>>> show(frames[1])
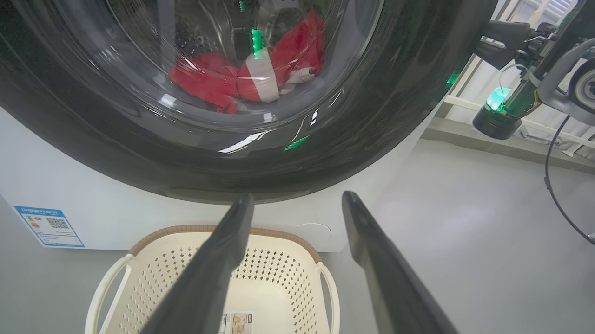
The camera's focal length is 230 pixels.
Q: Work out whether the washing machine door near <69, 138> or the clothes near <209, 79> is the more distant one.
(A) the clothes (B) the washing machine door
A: A
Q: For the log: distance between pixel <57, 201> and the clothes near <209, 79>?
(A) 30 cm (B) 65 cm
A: A
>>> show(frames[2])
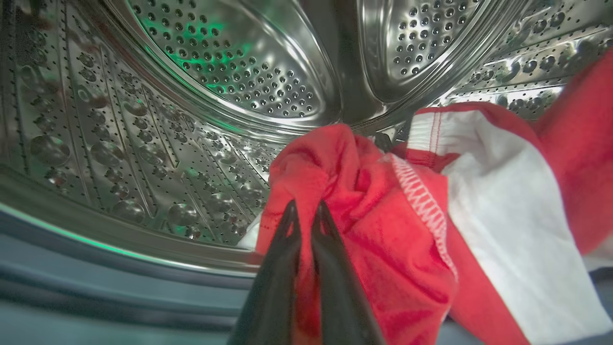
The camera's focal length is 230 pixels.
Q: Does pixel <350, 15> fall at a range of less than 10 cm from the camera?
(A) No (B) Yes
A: A
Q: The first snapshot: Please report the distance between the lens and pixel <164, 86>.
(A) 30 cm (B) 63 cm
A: A
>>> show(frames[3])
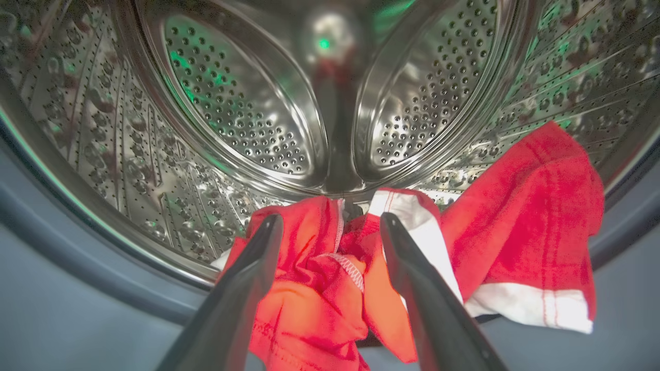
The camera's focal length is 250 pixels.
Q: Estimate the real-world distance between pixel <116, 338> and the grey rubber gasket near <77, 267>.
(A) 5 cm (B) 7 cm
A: A
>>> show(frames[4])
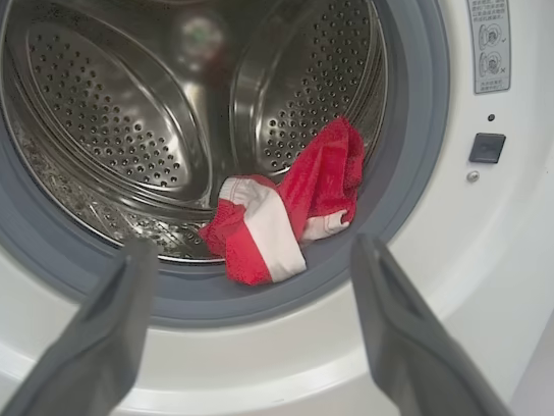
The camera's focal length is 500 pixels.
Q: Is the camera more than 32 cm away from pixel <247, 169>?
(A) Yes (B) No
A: A
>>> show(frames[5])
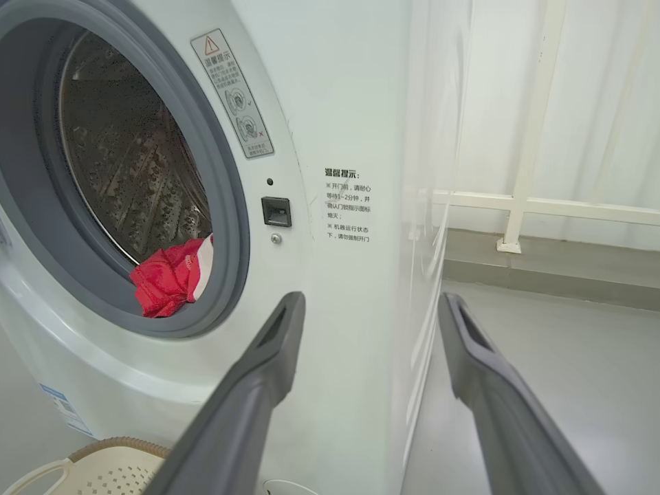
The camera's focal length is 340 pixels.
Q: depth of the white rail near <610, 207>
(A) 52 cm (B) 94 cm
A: B
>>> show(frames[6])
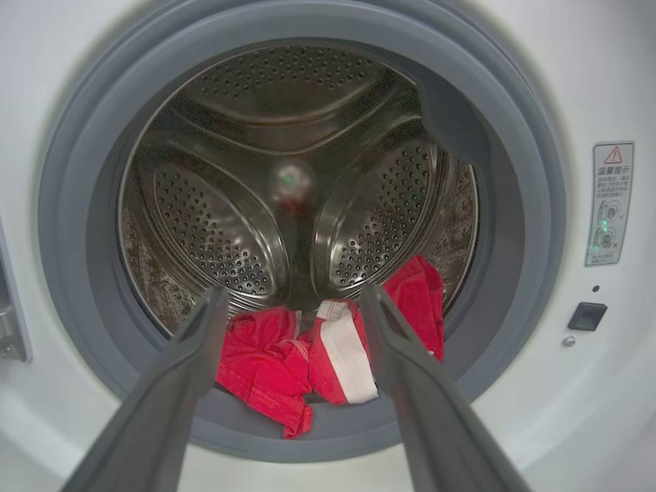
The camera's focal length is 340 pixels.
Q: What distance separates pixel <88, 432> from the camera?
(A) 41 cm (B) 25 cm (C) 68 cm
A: B
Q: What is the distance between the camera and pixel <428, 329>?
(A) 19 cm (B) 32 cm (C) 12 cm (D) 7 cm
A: B
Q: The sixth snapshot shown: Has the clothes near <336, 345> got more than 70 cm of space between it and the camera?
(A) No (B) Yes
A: A
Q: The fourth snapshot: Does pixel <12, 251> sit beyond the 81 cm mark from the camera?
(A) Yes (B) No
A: B
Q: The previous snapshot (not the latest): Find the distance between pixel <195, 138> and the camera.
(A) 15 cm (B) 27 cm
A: B
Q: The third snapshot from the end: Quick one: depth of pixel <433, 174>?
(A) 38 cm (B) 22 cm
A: A
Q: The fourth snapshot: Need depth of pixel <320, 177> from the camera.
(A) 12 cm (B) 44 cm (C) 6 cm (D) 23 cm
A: B
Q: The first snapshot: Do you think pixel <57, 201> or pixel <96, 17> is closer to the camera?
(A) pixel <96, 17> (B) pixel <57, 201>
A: A
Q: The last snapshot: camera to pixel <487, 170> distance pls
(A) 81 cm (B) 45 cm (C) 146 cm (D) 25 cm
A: D
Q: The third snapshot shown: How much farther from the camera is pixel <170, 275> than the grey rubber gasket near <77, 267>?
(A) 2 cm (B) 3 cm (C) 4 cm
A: C
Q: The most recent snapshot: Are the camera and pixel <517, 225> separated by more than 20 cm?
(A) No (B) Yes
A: B
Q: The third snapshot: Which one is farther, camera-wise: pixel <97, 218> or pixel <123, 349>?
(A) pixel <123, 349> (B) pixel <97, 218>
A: B
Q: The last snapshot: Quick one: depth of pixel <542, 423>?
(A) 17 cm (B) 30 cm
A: B
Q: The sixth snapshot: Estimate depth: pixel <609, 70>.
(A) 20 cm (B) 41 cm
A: A
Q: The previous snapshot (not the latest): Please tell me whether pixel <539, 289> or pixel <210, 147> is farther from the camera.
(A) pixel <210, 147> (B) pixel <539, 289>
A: B
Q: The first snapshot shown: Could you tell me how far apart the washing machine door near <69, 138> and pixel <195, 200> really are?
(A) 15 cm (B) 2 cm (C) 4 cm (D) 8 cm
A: A
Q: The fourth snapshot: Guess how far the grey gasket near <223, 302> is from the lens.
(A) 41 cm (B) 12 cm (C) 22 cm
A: A
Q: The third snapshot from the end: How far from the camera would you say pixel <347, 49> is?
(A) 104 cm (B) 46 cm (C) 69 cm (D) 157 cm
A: C
